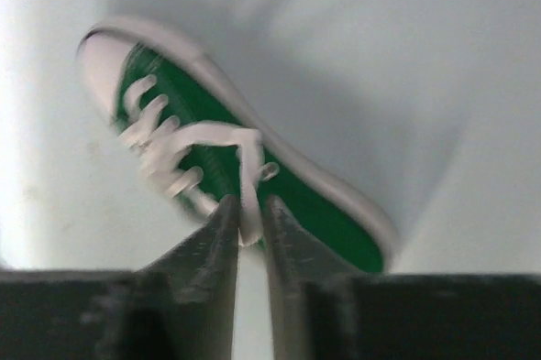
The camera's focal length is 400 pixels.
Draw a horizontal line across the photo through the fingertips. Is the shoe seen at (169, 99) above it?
yes
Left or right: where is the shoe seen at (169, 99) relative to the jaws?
left
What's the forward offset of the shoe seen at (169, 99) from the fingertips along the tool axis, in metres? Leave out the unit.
0.097
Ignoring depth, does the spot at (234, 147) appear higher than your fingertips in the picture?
yes
